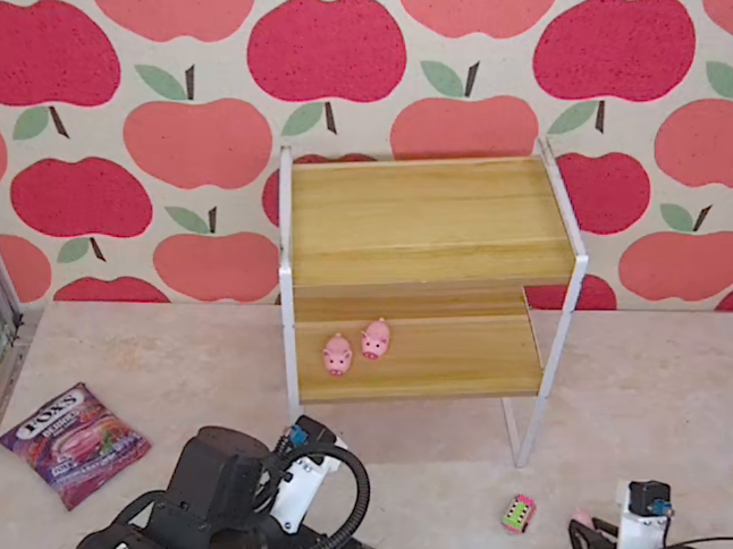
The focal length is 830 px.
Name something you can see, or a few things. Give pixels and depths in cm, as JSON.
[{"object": "wooden two-tier shelf", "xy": [404, 277], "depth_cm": 80.7}, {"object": "purple candy bag", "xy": [78, 444], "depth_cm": 104.7}]
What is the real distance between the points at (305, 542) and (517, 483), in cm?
44.3
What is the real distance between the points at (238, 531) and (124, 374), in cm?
58.6
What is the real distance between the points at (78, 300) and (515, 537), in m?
0.73
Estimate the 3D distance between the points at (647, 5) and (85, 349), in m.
0.86
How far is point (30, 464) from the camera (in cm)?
104.8
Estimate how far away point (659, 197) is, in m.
1.13
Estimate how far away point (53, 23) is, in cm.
93.9
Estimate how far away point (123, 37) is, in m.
0.95
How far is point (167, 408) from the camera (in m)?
1.13
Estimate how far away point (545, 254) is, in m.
0.83
